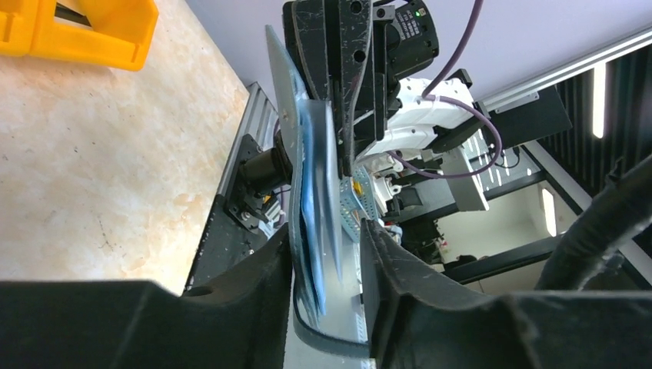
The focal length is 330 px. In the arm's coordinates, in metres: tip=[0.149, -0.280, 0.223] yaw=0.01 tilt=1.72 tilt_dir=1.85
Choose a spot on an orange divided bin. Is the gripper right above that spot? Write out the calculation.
Orange divided bin: at (92, 34)
Where the gripper would land: (32, 358)
Gap right in the image ≈ -0.150 m (as if seen from straight overhead; perspective puts the point's pixel right of the landing spot)
Gap up in the image ≈ 0.200 m
Image right, in the arm's axes = (cos(yaw), sin(yaw)) = (cos(0.01), sin(0.01)) = (1.000, 0.010)
Image up, in the arm's axes = (-sin(yaw), cos(yaw)) = (-0.010, 1.000)
Move = gap right × image right + gap up × image up = -0.150 × (1.000, 0.010) + 0.200 × (-0.010, 1.000) = (-0.152, 0.199) m
Goal = tip + move = (0.149, -0.280) + (-0.152, 0.199) = (-0.003, -0.081) m
Distance to move = √((-0.152)² + 0.199²) = 0.250 m
Lined up (within 0.02 m)? 0.250 ≥ 0.02, so no
